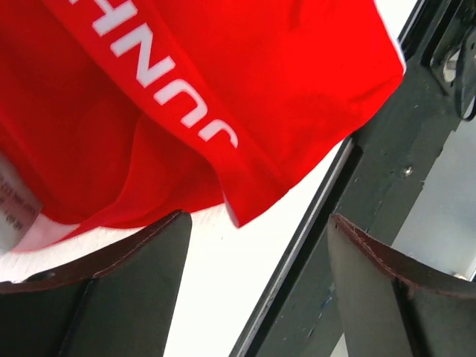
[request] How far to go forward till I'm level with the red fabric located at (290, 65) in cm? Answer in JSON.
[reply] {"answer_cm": 8.2}
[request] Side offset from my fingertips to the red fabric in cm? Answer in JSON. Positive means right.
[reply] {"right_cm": 1.6}
